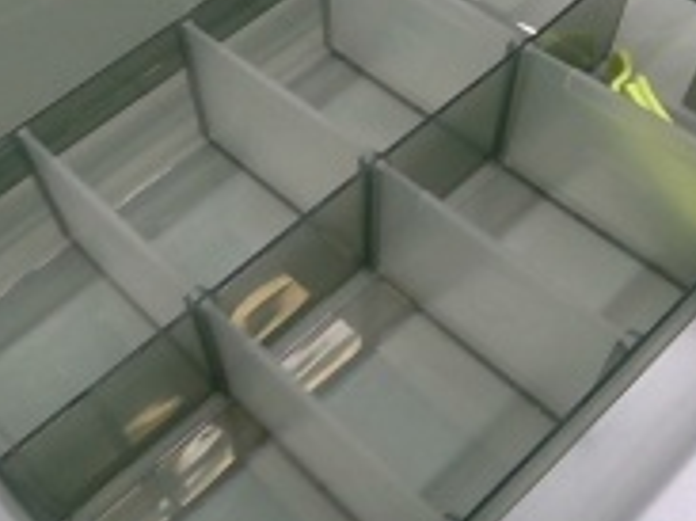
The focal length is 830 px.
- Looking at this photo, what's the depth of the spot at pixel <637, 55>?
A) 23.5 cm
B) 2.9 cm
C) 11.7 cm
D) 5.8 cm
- A
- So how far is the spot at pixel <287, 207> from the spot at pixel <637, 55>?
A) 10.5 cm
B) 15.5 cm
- A
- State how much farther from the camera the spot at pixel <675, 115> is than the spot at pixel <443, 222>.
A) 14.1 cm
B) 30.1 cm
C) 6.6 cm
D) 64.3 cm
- C
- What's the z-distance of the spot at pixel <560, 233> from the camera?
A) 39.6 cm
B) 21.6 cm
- B
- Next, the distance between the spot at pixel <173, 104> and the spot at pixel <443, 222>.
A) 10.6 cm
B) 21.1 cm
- A
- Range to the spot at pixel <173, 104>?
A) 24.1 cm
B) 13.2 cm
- A
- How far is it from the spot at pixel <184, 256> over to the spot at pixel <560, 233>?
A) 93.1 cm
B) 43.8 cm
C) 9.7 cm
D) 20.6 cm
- C
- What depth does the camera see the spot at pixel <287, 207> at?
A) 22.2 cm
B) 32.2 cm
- A
